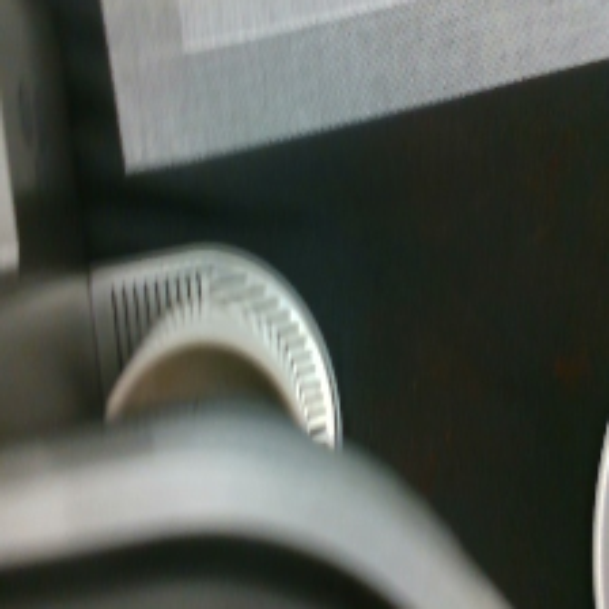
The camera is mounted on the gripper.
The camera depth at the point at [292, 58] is 38.9 cm.
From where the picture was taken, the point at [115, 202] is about 37.6 cm away.
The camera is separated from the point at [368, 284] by 40.0 cm.
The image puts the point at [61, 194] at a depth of 32.3 cm.
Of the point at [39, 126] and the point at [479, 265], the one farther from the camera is the point at [479, 265].
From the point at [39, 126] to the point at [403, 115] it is 20.3 cm.
